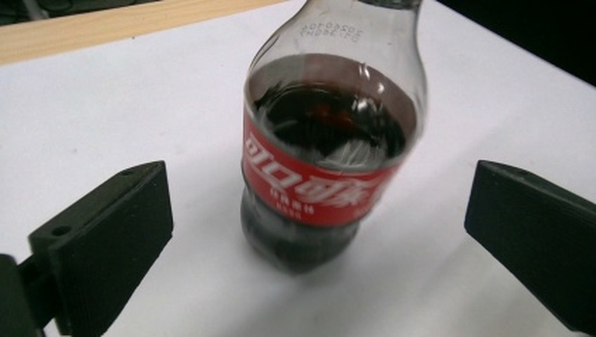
- deeper of the spot at x=467, y=271 and the spot at x=56, y=77: the spot at x=56, y=77
- deeper of the spot at x=61, y=124 and the spot at x=271, y=254: the spot at x=61, y=124
- deeper of the spot at x=52, y=20 and the spot at x=38, y=219: the spot at x=52, y=20
- the spot at x=52, y=20 ↔ the spot at x=271, y=254 distance: 33 centimeters
